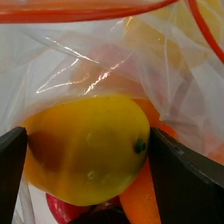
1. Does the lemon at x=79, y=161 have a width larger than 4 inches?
No.
